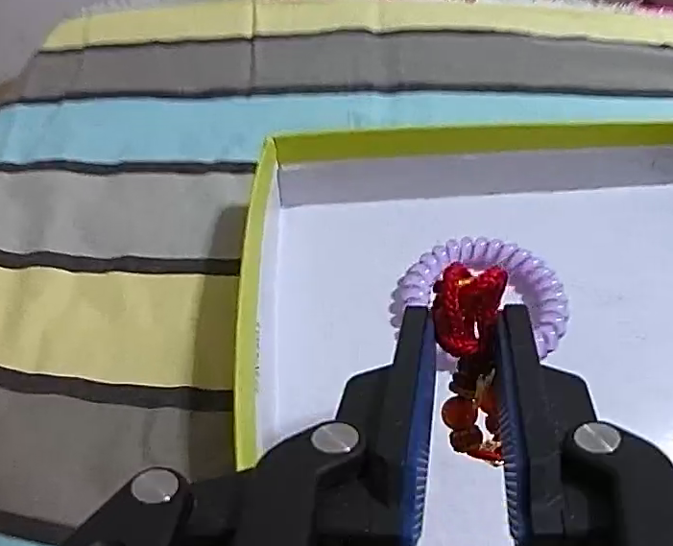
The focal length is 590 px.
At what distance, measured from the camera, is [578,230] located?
0.210m

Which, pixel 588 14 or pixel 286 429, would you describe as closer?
pixel 286 429

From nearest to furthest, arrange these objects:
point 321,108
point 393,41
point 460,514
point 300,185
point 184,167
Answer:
1. point 460,514
2. point 300,185
3. point 184,167
4. point 321,108
5. point 393,41

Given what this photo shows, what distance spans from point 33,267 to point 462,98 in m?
0.205

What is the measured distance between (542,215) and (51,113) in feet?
0.785

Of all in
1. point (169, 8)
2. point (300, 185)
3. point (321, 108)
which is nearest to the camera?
point (300, 185)

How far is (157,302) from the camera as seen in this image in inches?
7.96

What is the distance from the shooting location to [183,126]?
26.0 centimetres

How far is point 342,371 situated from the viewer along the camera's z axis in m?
0.182

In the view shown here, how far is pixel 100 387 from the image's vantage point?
0.181 m

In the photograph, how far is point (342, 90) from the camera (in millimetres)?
272

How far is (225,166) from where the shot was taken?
0.796 feet

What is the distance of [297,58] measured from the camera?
28.9 centimetres

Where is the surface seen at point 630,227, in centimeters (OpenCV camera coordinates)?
(11.4, -1.5, 20.9)

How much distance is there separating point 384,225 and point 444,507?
0.104 m

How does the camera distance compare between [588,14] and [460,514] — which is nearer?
[460,514]

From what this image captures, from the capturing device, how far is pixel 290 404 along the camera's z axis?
0.176 meters

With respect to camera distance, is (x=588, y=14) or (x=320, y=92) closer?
(x=320, y=92)

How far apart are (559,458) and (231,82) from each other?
252 millimetres

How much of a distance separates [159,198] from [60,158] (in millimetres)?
61

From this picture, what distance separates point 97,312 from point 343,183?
0.103 meters

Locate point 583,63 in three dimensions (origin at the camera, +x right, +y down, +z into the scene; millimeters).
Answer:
(130, -110, 280)

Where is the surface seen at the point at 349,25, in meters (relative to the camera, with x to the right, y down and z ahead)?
(0.004, -0.135, 0.305)
